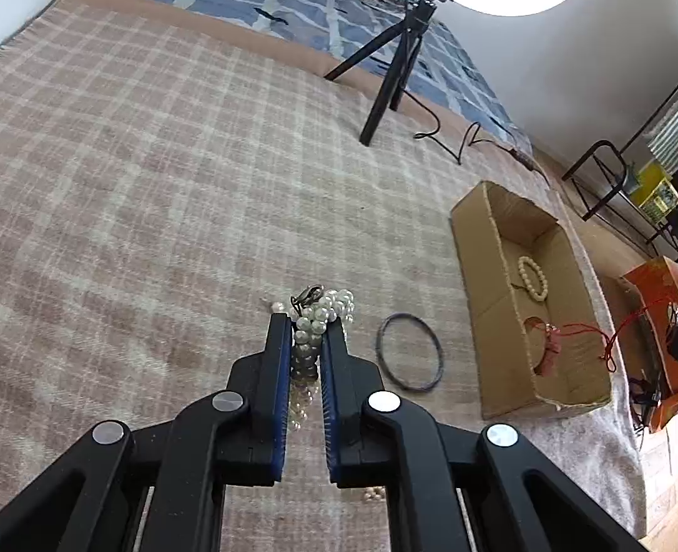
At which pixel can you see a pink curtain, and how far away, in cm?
No pink curtain in view.
Camera-to-spot at pixel (537, 40) range? [cm] A rough figure will do.
145 cm.
